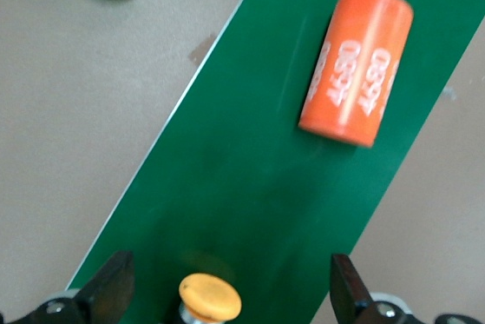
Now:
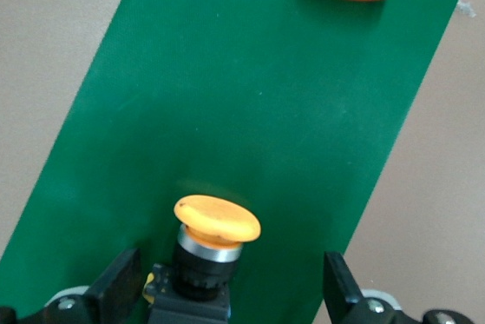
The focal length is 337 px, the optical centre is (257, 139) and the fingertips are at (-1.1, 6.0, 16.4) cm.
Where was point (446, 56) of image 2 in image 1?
[429, 130]
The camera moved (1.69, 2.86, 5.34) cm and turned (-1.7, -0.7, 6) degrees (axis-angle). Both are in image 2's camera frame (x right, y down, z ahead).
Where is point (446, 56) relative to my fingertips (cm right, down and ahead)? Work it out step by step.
Match in image 1: (429, 130)
Lens distortion: small
Corrected for the turn = (429, 130) rotated by (1.7, 0.7, -6) degrees = (432, 102)
Shift in y = 102 - 56 = 46 px
Pixels from centre = 102 - 139 = -37 px
Depth = (focal length × move down - pixels from centre × move ahead) / shift = (337 × 2.86 - (-37) × 5.34) / 46 = (963.82 - (-197.58)) / 46 = 1161.4 / 46 = 25.2 cm
Right of the camera ≈ 14.3 cm
Down from the camera ≈ -6.2 cm
From the fingertips = (right, down, depth) - fingertips = (14.3, -6.2, 25.2) - (-1.1, 6.0, 16.4) = (15.4, -12.2, 8.8) cm
Would the fingertips close on that exact spot? no
